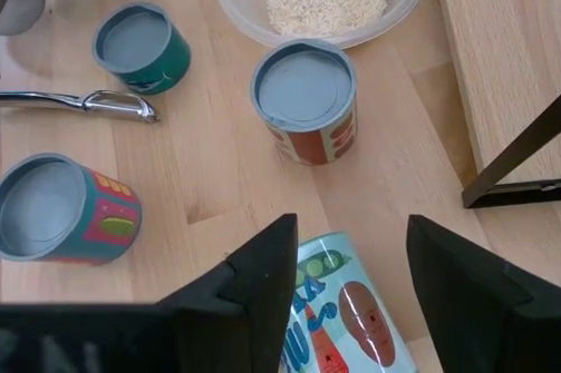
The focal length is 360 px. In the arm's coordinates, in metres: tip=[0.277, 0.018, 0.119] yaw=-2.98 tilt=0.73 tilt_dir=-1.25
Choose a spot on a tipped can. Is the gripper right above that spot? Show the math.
Tipped can: at (338, 305)
Spot straight below the gripper: (365, 266)
Gap right in the image ≈ -0.013 m
Gap up in the image ≈ -0.020 m
Image right, in the arm's axes = (cos(yaw), sin(yaw)) = (cos(-2.98), sin(-2.98)) = (-0.987, -0.161)
Image up, in the arm's axes = (-sin(yaw), cos(yaw)) = (0.161, -0.987)
Move = gap right * image right + gap up * image up = -0.013 * (-0.987, -0.161) + (-0.020) * (0.161, -0.987) = (0.010, 0.022) m
New position = tip + move = (0.277, 0.018) + (0.010, 0.022) = (0.287, 0.040) m
Length of the move = sqrt(0.010^2 + 0.022^2) = 0.024 m
Lined up (within 0.02 m)? 0.024 >= 0.02, so no
